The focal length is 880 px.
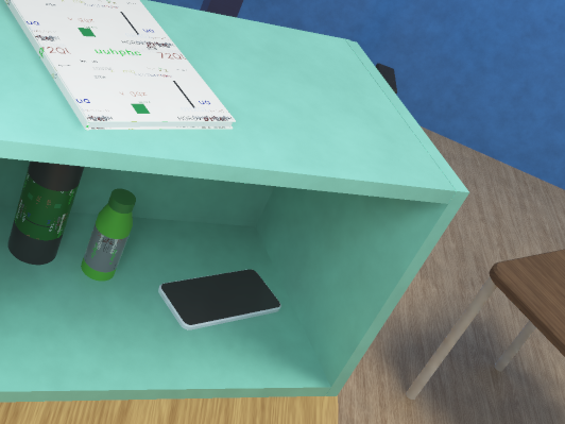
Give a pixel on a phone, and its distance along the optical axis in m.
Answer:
[219, 299], 1.114 m

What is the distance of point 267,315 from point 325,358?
98 millimetres

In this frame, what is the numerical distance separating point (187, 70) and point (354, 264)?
0.327m

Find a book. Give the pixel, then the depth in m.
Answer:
(115,62), 0.831 m

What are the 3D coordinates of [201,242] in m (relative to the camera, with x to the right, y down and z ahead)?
(-0.111, 0.042, 1.203)

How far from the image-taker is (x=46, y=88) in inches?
30.19

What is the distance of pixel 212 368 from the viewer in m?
1.027

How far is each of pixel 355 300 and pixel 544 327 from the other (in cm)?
108.5

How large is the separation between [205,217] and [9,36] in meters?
0.480

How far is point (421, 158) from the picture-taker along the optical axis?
940 millimetres

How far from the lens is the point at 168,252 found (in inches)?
45.64

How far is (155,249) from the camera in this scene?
1.154 metres

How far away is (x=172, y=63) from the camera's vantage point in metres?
0.873

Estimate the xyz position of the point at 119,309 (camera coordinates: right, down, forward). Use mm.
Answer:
(-194, 116, 1041)

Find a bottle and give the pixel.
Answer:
(109, 236)

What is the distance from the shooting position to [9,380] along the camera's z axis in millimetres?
897

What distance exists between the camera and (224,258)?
1195 mm
